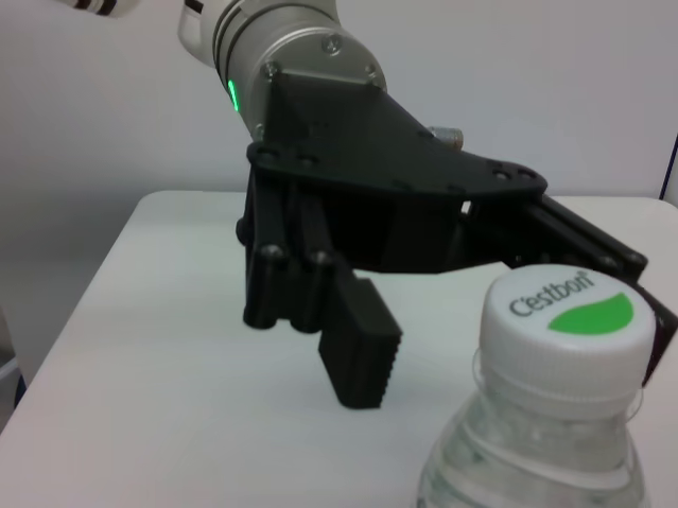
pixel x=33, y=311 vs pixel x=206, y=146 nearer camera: Pixel x=206, y=146.
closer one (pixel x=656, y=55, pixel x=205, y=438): Pixel x=205, y=438.
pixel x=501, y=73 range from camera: 67 cm.
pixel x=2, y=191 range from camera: 73 cm.
